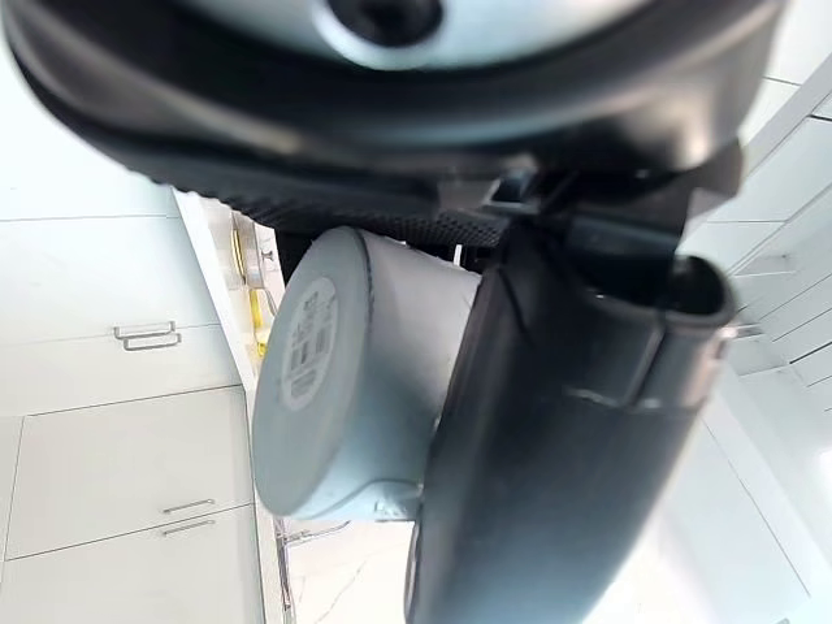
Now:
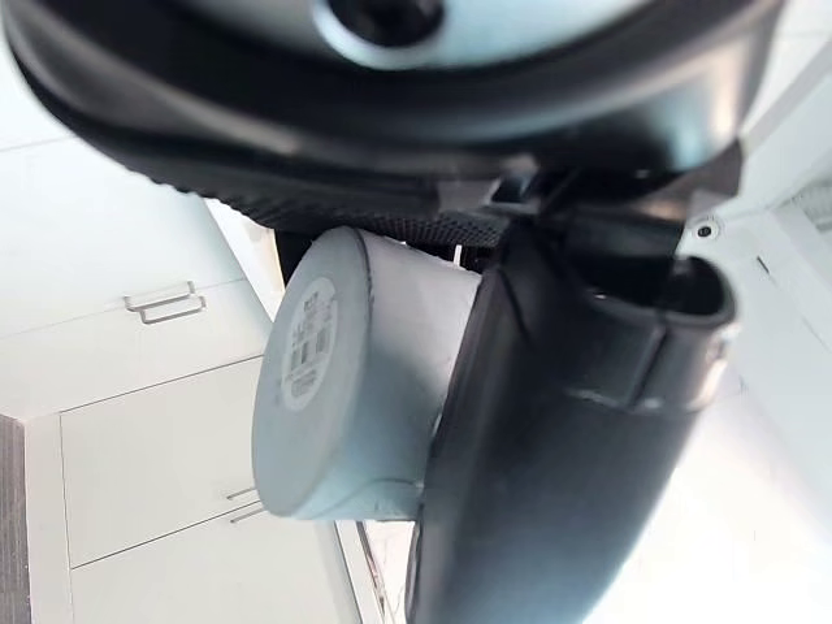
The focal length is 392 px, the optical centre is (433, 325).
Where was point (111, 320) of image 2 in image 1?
[99, 343]
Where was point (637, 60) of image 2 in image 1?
on the gripper
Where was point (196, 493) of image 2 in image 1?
[135, 505]
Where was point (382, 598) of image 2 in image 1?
[288, 616]
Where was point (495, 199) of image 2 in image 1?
on the gripper
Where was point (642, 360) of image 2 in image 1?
on the gripper
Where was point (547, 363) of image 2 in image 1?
on the gripper
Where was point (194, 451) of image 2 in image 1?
[140, 467]
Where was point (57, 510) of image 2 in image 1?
[5, 506]
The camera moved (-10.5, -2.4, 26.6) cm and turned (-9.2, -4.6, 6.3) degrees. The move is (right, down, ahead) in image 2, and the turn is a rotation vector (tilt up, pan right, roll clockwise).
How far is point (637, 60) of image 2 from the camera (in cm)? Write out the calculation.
Match in image 1: it moves with the camera, so can't triangulate
Depth by eye ≈ 4.6 cm
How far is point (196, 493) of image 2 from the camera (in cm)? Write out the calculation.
Match in image 1: (135, 505)
Lens distortion: small
Without the rotation = (135, 505) rotated by (9.2, 4.6, -6.3) degrees = (213, 452)
Disparity in y = 452 - 493 = -41 px
Pixels from centre = 452 - 325 = 127 px
Depth = (focal length × move down - pixels from centre × move ahead) / disparity = (392 × (-2.4) - 127 × 26.6) / (-41) = (-940.8 - 3378.2) / (-41) = -4319 / (-41) = 105.3 cm
